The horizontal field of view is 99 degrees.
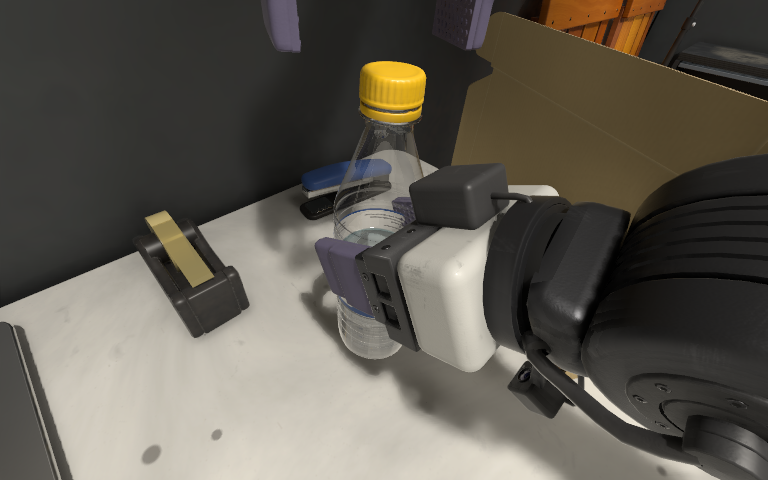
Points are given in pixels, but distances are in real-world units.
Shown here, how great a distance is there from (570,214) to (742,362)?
7.3cm

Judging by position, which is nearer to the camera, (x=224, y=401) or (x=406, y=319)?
(x=406, y=319)

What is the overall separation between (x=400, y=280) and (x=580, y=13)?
3.231 feet

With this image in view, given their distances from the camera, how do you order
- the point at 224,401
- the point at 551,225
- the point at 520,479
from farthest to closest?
the point at 224,401 > the point at 520,479 > the point at 551,225

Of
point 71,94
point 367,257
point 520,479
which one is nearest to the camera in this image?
point 367,257

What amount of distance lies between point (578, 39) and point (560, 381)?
227 millimetres

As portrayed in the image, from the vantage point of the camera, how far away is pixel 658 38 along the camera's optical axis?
5.158 ft

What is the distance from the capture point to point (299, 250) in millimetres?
408

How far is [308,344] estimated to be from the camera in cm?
31.6

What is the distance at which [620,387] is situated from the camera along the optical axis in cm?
10.3

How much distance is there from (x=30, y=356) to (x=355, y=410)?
292 millimetres

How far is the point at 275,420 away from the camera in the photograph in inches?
10.43

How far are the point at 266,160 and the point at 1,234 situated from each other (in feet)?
0.90

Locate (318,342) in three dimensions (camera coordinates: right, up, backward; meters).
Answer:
(-0.063, -0.099, -0.318)

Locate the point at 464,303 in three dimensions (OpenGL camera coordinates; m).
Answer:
(0.030, -0.024, -0.123)

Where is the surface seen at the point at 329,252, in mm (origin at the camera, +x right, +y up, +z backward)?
(-31, -7, -189)

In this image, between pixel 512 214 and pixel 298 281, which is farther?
pixel 298 281

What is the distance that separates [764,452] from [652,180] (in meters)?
0.16

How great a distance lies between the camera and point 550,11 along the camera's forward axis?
2.272 feet

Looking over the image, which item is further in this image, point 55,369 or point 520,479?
point 55,369

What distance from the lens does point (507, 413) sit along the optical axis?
0.28 meters

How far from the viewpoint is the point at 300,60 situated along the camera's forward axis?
43.3cm

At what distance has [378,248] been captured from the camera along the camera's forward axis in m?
0.15
